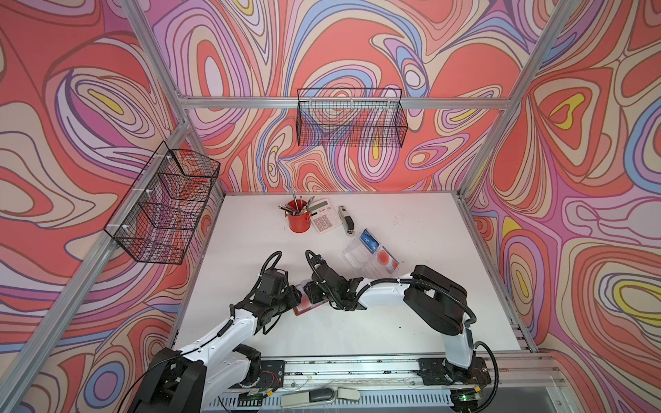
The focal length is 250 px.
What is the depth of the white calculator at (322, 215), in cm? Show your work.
Endpoints: (310, 221), (335, 209)
True span ≈ 12.8 cm
Span in pixels = sqrt((335 - 310)^2 + (221 - 209)^2) = 28 px
Depth = focal length * true span / span in pixels = 250 * 12.8 / 28 = 114.3 cm
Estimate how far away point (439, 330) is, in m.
0.526
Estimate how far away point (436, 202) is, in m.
1.227
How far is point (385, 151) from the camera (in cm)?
112.3
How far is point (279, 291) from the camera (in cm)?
71.7
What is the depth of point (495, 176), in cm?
106.2
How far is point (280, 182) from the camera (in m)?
1.241
